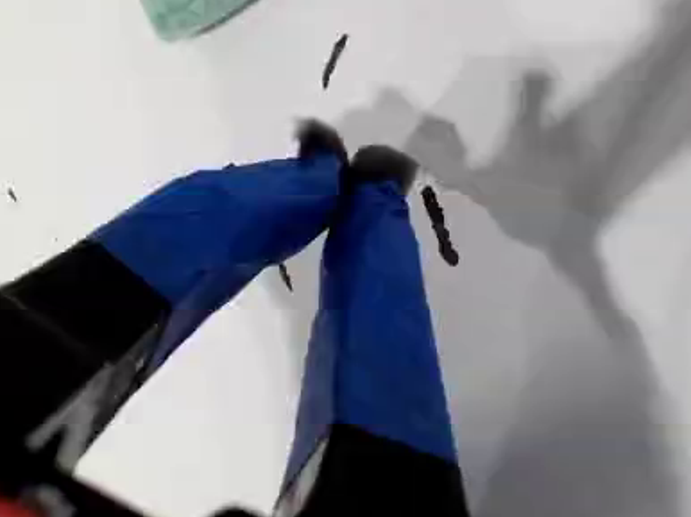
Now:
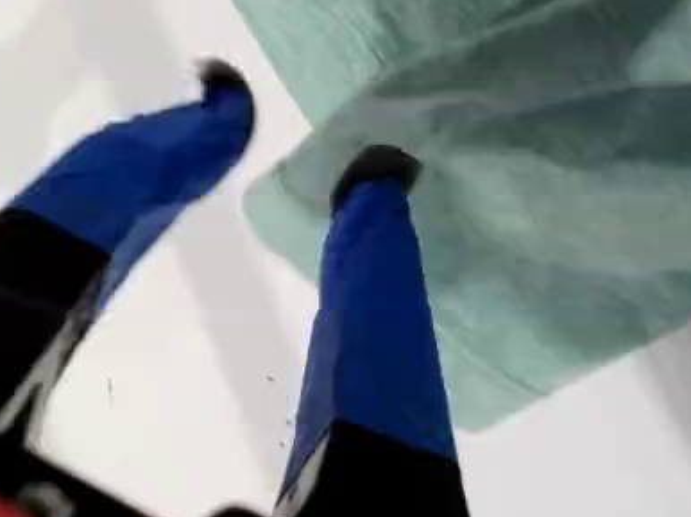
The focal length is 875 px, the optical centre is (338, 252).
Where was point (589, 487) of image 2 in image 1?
[90, 70]
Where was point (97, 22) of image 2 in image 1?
out of view
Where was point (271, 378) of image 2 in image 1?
out of view
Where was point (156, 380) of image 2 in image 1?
out of view
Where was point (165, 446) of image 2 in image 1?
out of view
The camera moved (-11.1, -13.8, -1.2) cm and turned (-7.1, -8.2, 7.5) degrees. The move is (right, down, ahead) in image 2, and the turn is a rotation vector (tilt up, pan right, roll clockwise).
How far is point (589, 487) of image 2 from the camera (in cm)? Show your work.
In image 1: (90, 70)
Lens distortion: small
With the camera's turn undone = (90, 70) rotated by (7.1, 8.2, -7.5) degrees = (187, -12)
Shift in y = -12 - 487 = -499 px
Pixels from centre = -12 - 252 = -264 px
Depth = (focal length × move down - pixels from centre × move ahead) / shift = (875 × (-13.8) - (-264) × (-1.2)) / (-499) = (-12075 - 316.8) / (-499) = -12391.8 / (-499) = 24.8 cm
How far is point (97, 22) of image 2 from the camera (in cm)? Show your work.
In image 1: out of view, so can't triangulate
Depth ≈ 30.1 cm
